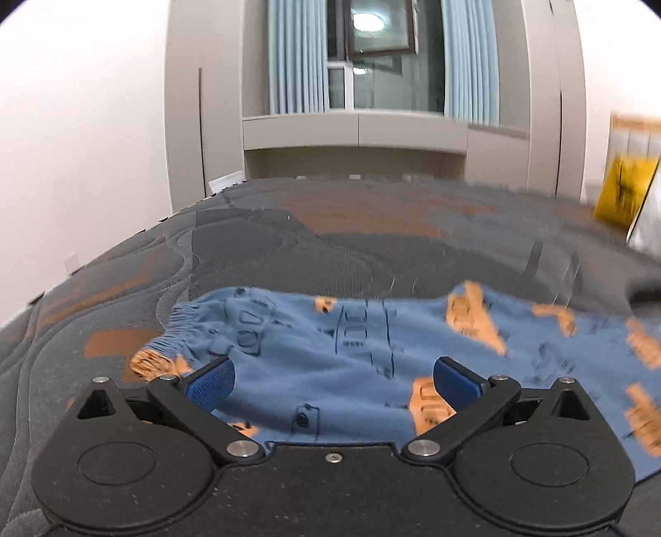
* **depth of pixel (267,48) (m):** 1.72
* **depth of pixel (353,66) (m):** 1.94
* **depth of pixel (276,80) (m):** 1.80
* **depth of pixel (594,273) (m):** 0.37
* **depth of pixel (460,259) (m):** 0.41
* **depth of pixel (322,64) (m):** 1.77
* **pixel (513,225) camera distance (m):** 0.60
